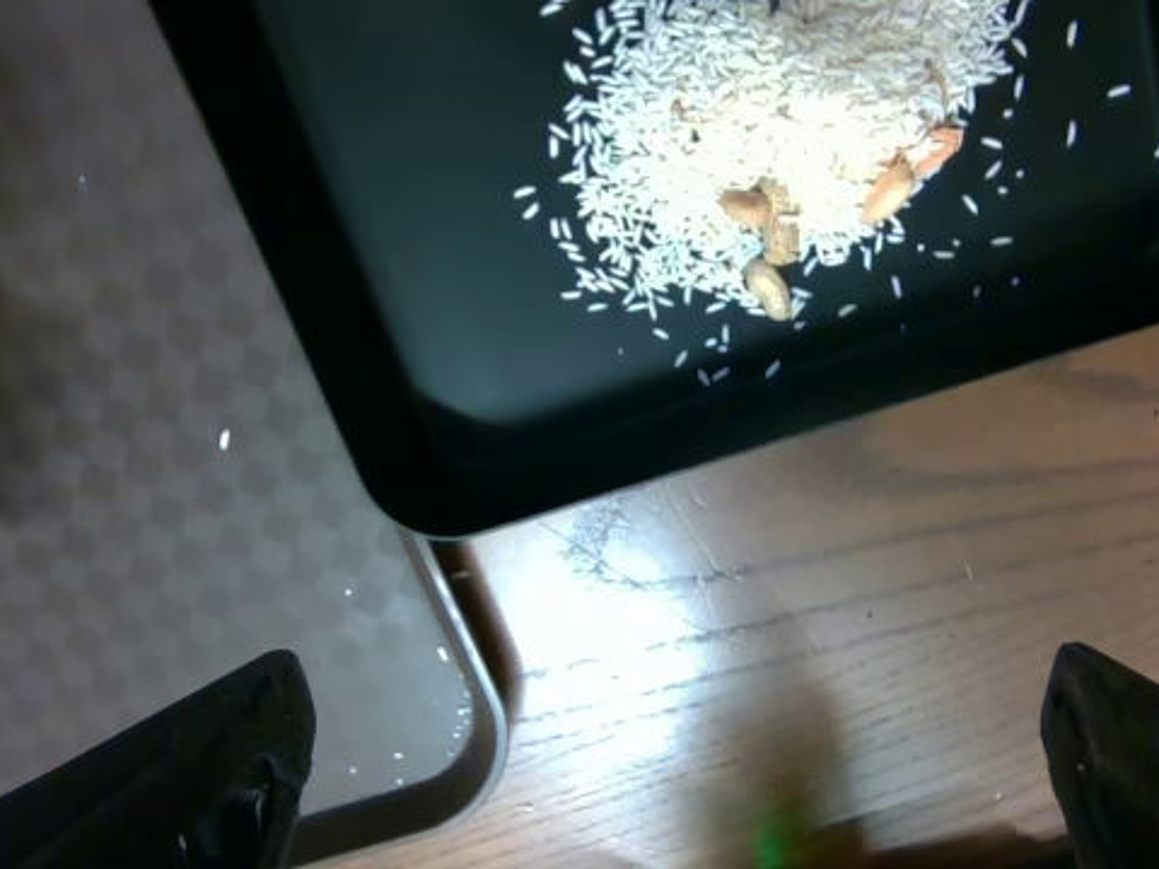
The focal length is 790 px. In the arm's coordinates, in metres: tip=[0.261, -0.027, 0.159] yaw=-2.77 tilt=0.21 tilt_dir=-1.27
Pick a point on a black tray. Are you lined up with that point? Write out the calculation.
Black tray: at (515, 406)
Spot straight below the gripper: (657, 429)
Offset right in the image ≈ -0.047 m
Offset up in the image ≈ 0.006 m
Image right, in the arm's axes = (cos(yaw), sin(yaw)) = (cos(-2.77), sin(-2.77)) = (-0.932, -0.363)
Image up, in the arm's axes = (-sin(yaw), cos(yaw)) = (0.363, -0.932)
Move = offset right * image right + offset up * image up = -0.047 * (-0.932, -0.363) + 0.006 * (0.363, -0.932) = (0.046, 0.011) m
New position = tip + move = (0.261, -0.027) + (0.046, 0.011) = (0.307, -0.016) m
Length of the move = sqrt(0.046^2 + 0.011^2) = 0.047 m
Lined up (within 0.02 m)? 0.047 >= 0.02, so no
